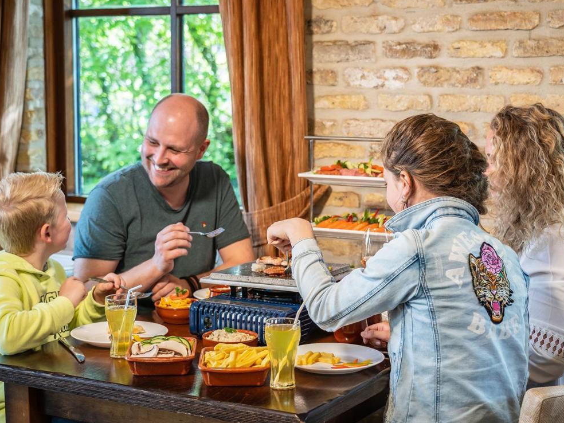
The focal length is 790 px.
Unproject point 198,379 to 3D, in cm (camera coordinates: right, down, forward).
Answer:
(-19, 38, 181)

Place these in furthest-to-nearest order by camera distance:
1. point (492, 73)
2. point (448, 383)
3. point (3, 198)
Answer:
point (492, 73)
point (3, 198)
point (448, 383)

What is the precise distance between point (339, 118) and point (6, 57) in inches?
72.3

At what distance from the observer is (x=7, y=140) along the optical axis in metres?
4.26

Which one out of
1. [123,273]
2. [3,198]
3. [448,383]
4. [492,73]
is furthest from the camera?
[492,73]

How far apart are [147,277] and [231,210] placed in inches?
25.0

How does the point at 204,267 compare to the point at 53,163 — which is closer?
the point at 204,267

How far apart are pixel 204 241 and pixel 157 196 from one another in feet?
0.87

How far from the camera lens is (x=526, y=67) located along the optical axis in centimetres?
323

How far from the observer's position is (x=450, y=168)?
5.85ft

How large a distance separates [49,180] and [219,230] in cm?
74

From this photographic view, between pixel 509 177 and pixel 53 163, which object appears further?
pixel 53 163

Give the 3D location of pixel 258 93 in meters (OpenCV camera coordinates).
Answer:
(-0.10, -0.53, 3.58)

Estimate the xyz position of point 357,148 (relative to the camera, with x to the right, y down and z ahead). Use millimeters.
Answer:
(342, -284, 3595)

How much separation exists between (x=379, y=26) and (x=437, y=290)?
6.69 feet

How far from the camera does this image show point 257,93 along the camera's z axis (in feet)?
11.7

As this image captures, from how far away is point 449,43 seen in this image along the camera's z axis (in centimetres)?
335

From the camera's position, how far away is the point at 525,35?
3217 mm

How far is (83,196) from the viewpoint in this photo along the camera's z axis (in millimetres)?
4329

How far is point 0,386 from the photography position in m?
2.13

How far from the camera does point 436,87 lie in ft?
11.1

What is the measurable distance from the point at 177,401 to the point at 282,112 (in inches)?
82.6
